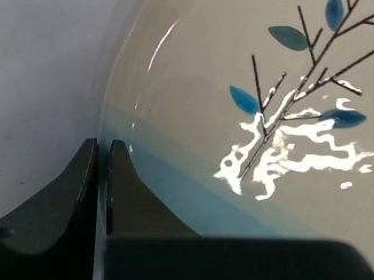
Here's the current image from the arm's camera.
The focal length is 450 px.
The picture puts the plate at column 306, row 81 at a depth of 152 millimeters.
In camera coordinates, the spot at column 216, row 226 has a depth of 150 millimeters.
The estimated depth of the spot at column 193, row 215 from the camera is 148 millimeters.
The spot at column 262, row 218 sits 154 millimeters from the camera.
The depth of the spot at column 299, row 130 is 153 millimeters.
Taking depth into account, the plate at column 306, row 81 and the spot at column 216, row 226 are 56 millimeters apart.
